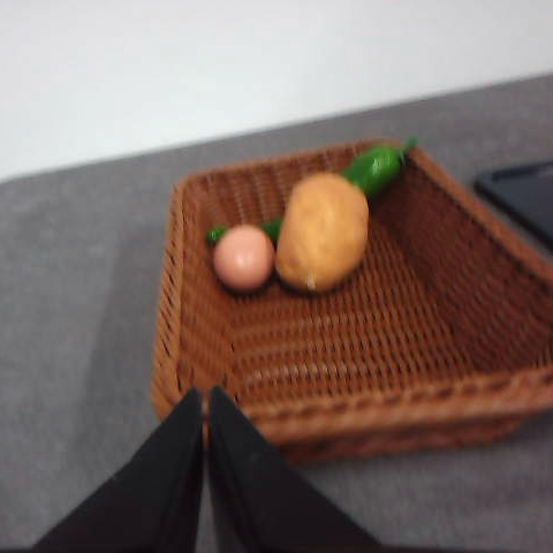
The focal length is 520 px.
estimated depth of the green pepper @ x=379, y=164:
0.395 metres
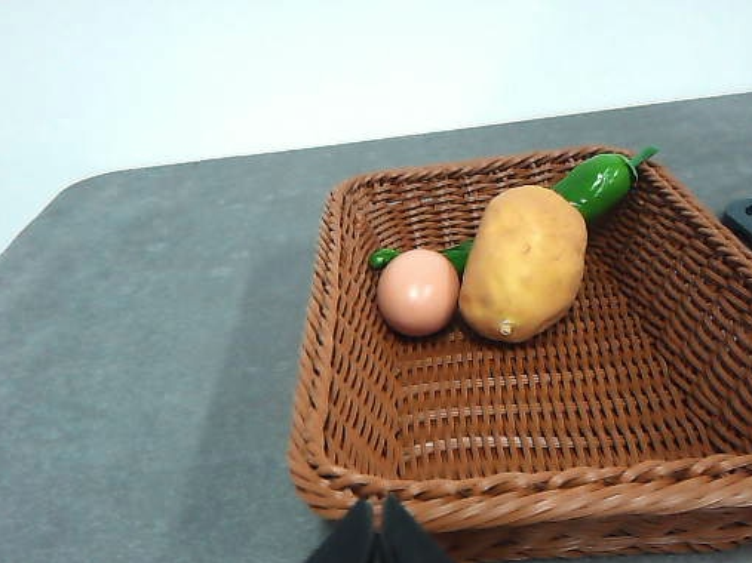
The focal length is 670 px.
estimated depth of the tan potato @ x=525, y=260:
0.310 metres
